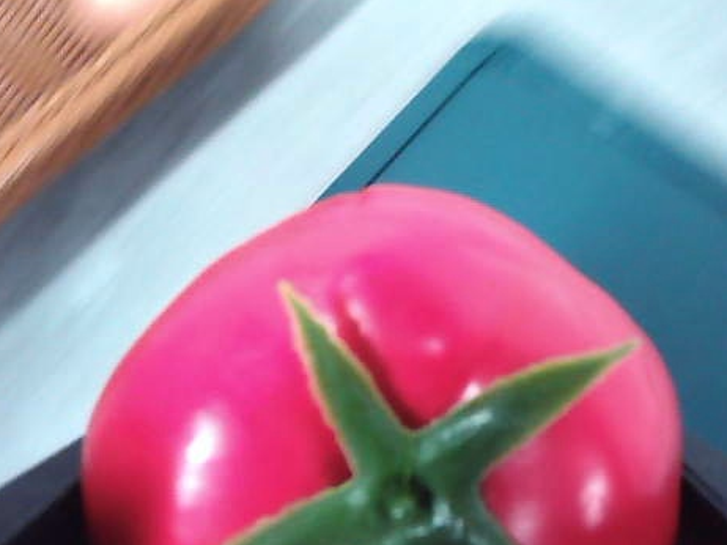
Query: Along the gripper's own up/down axis, how far is the tomato at column 386, row 407 from the gripper's pointing line in centimeters?
Result: On the wrist cam picture, the tomato at column 386, row 407 is away from where the fingers aim, vertically, by 2.6 centimetres up.
Query: Depth of the tomato at column 386, row 407 from the viewer in centimeters?
Result: In this image, the depth of the tomato at column 386, row 407 is roughly 8.0 centimetres.
